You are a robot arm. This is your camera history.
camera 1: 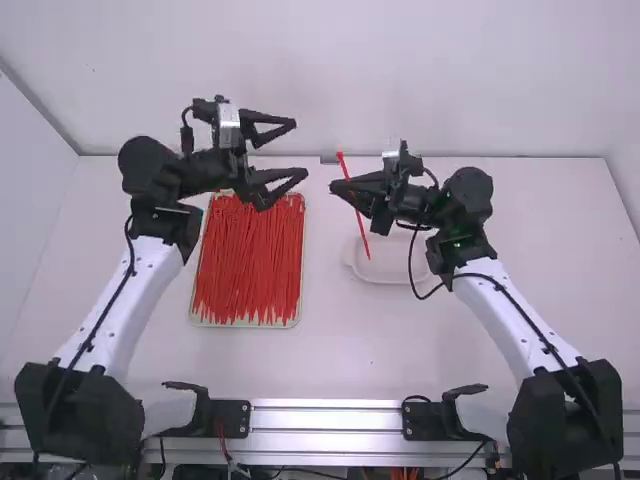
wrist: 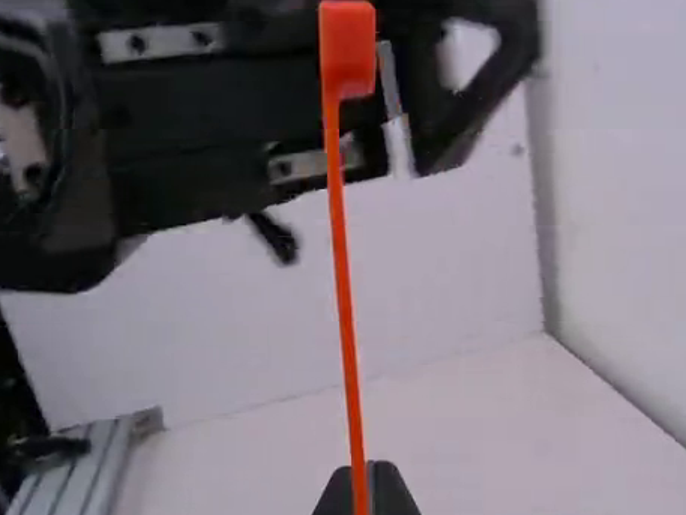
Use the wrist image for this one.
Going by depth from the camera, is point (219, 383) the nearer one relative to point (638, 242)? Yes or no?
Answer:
No.
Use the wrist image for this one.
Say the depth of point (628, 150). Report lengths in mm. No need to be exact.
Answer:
676 mm.
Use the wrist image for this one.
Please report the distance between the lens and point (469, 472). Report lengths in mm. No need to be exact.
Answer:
666 mm.
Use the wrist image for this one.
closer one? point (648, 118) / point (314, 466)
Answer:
Point (648, 118).
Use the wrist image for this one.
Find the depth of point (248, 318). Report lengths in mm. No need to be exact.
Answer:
857 mm.
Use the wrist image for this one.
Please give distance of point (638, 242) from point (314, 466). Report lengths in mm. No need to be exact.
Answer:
481 mm.
